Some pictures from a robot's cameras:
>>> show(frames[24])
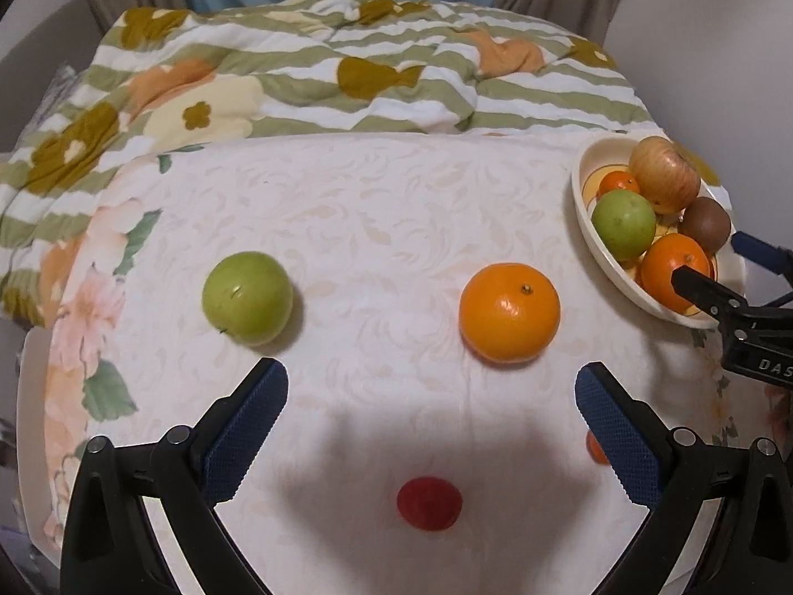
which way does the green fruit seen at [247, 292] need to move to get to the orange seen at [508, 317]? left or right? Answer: right
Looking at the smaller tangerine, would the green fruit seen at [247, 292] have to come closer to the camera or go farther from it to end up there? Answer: farther
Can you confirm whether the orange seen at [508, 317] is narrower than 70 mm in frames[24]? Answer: yes
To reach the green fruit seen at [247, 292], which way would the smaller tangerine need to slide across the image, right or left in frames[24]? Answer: left
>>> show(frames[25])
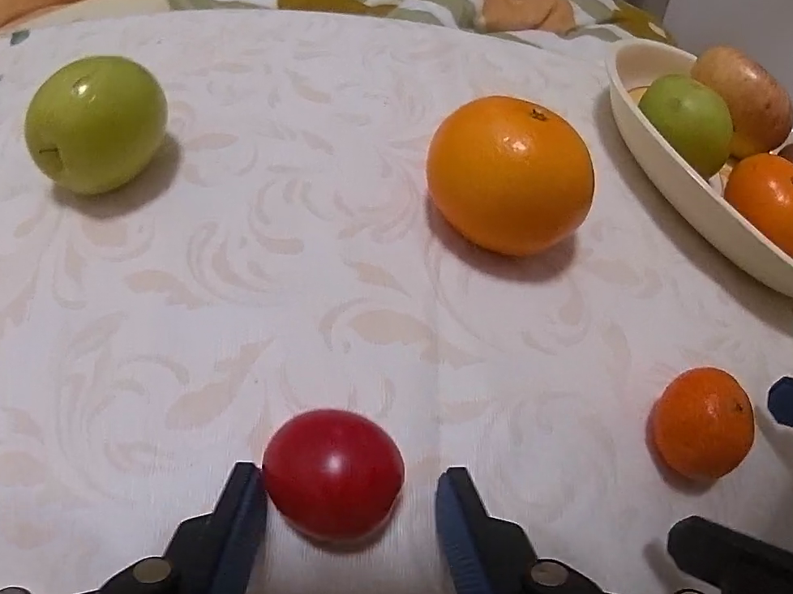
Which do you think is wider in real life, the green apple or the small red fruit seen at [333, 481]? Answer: the green apple
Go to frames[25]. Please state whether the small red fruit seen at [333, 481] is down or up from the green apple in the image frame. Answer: down
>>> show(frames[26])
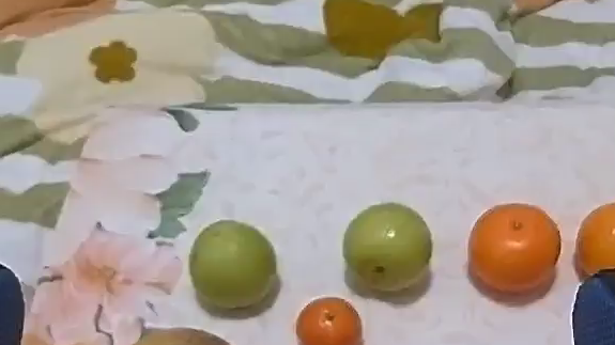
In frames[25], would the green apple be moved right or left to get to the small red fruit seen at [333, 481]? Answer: right
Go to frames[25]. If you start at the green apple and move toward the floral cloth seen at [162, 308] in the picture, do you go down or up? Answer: down
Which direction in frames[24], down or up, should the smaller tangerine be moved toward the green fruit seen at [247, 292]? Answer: down
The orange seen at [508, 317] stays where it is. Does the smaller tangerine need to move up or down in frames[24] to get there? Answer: down
